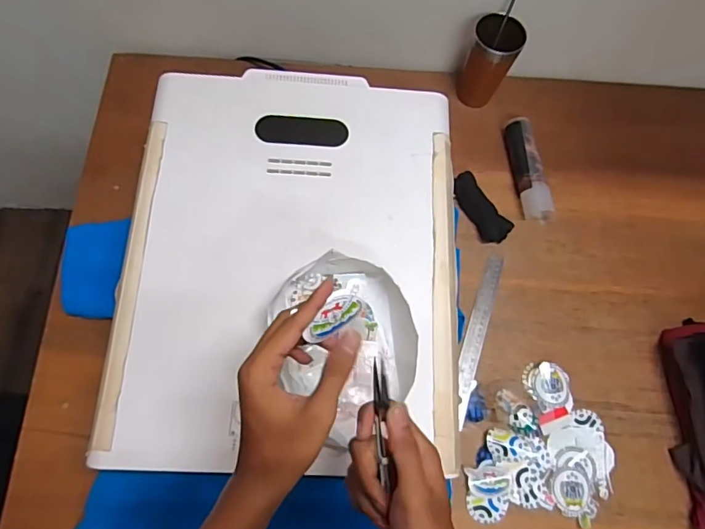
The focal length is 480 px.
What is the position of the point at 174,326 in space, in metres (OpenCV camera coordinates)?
(-0.210, 0.073, 0.565)

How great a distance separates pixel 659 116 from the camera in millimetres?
1018

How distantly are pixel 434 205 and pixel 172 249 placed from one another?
33.3 cm

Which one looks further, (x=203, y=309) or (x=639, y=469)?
(x=639, y=469)

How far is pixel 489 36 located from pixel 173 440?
0.76 m

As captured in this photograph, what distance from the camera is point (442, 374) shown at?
21.91 inches

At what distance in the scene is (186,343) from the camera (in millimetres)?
562

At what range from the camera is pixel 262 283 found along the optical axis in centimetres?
59.2

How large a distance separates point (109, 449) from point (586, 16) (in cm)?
116.9

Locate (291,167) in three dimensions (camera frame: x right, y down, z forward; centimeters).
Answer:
(-7.9, -12.6, 62.5)

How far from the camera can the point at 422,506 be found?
13.19 inches

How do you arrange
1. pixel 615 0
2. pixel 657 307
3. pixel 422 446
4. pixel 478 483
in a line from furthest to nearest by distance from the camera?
pixel 615 0 > pixel 657 307 > pixel 478 483 > pixel 422 446

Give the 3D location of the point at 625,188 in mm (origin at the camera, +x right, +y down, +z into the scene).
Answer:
(498, -139, 876)

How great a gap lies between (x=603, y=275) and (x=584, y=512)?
369mm

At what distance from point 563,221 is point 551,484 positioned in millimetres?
409

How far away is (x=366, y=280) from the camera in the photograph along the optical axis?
573 millimetres

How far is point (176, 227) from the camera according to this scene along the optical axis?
59.1 centimetres

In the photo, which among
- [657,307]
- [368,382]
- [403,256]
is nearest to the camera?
[368,382]

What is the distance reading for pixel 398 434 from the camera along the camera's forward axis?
1.164 feet

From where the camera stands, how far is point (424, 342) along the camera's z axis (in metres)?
0.56

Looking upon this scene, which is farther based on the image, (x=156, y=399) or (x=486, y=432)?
(x=486, y=432)

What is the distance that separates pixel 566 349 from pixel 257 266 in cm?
49.3
